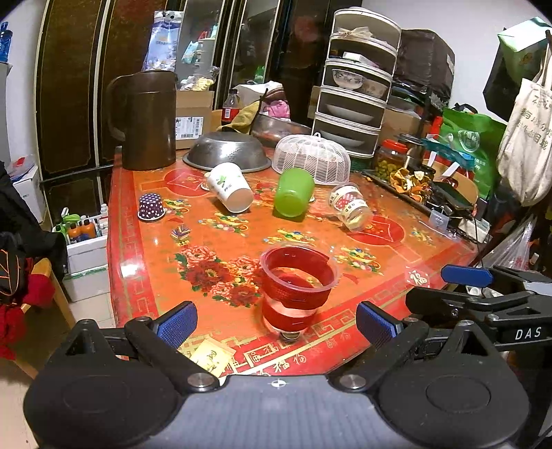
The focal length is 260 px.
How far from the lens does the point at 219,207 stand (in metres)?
0.449

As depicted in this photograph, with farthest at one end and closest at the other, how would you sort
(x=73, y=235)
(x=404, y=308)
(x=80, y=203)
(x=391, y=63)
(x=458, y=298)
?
(x=80, y=203)
(x=73, y=235)
(x=391, y=63)
(x=404, y=308)
(x=458, y=298)

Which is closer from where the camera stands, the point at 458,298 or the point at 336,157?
the point at 458,298

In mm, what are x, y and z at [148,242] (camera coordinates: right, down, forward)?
(-181, -3, 334)

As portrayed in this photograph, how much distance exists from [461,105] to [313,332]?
4.706 feet

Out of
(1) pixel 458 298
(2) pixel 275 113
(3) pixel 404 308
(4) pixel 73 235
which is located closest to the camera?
(1) pixel 458 298

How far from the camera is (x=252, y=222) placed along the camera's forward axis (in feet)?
1.393

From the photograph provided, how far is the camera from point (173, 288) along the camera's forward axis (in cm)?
27.6

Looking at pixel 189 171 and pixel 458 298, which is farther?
pixel 189 171

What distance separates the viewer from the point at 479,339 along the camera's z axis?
0.230 feet

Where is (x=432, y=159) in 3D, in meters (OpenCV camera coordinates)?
(0.700, -0.379, 0.951)

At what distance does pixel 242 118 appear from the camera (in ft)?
2.513

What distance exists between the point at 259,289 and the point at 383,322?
206 millimetres

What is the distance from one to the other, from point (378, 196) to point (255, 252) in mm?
445

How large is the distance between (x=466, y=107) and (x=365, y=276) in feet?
4.248

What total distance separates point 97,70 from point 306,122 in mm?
1238

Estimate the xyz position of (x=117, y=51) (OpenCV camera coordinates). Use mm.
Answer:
(-674, -820, 697)

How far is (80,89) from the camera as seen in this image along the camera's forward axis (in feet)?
2.298

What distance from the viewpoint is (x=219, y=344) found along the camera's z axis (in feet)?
0.753

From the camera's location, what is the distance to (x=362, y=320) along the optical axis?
131 millimetres

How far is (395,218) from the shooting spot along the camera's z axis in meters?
0.543

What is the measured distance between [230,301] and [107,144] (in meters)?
1.107

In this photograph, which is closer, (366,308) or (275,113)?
(366,308)
